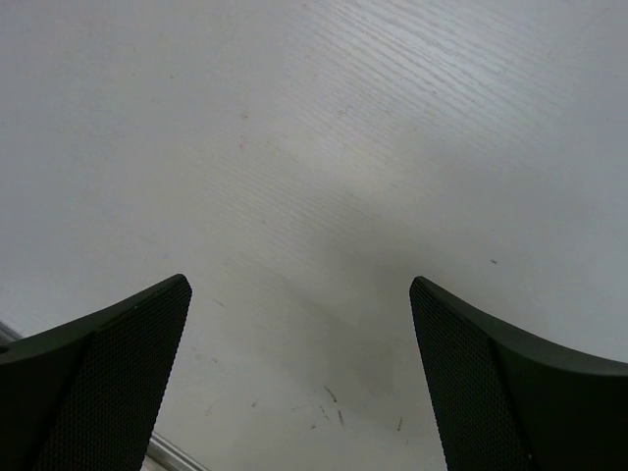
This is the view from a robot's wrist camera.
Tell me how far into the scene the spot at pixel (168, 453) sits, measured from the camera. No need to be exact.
0.36 metres
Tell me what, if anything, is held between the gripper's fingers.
The gripper isn't holding anything.
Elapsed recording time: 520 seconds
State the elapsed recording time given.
The elapsed recording time is 520 seconds.
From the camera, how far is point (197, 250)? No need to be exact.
0.31 metres
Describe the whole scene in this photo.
Two dark gripper fingers reach in from the lower left and lower right over a plain, pale grey surface. The surface has small dark scuffs and specks, and faint streaks of light near the top. A metallic-looking strip runs along an edge in the lower left corner.
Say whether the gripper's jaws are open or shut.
Open
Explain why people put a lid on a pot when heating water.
A lid keeps heat and steam in, so the water boils faster.
